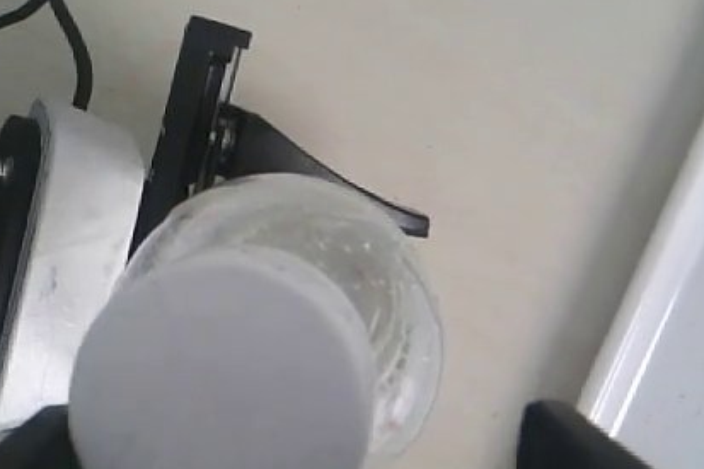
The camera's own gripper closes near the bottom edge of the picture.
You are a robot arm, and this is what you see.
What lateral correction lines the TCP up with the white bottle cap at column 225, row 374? left by 10 millimetres
